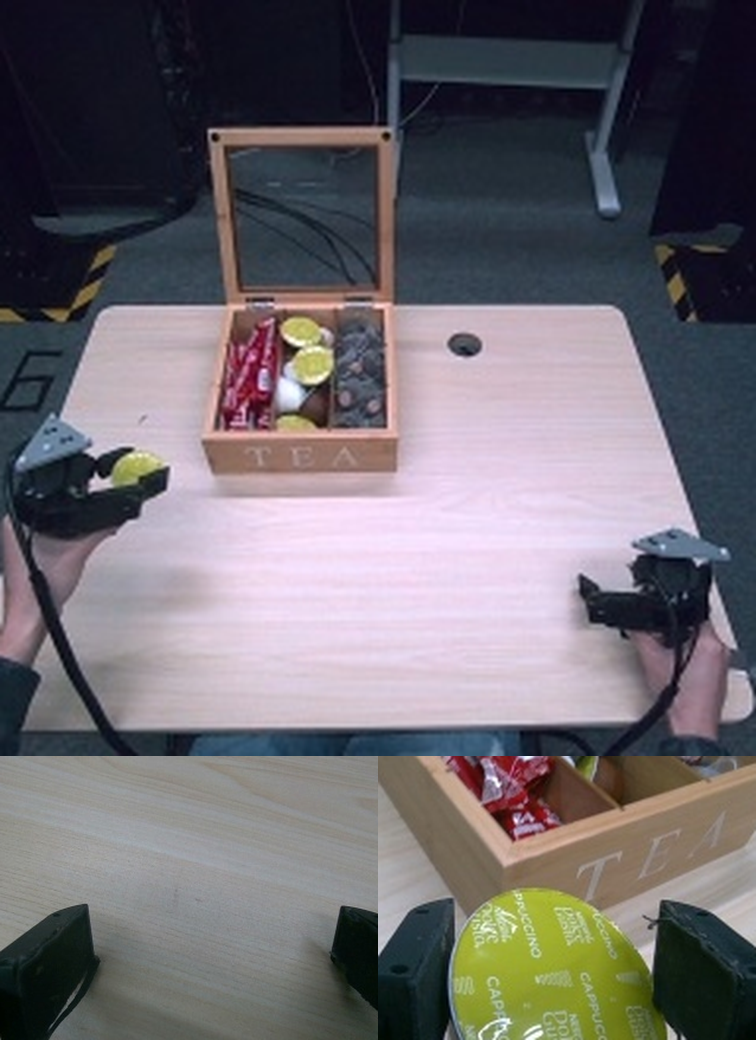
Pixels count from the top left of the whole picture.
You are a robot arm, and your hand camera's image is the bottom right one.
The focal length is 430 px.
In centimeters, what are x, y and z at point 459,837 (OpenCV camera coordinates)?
(-5.8, -3.2, 22.7)

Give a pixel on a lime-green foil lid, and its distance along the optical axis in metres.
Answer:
[555,1003], 0.090 metres

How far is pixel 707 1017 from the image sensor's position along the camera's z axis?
82 millimetres

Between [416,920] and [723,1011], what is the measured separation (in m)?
0.062

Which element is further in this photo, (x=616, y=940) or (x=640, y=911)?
(x=640, y=911)

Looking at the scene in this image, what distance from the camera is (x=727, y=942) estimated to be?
3.34 inches

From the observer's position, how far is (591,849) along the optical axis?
226 millimetres

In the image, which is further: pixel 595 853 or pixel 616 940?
pixel 595 853

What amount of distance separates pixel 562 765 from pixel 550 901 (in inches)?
6.79

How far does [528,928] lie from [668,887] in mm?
227

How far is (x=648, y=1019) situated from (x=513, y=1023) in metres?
0.032

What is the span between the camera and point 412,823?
0.965 ft

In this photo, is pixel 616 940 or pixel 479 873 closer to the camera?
pixel 616 940

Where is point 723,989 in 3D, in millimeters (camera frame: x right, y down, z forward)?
(27, 16, 77)

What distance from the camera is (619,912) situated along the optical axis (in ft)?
0.940

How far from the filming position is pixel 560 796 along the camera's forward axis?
0.892 ft

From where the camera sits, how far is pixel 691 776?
10.86 inches

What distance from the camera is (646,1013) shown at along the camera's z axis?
9.7 cm
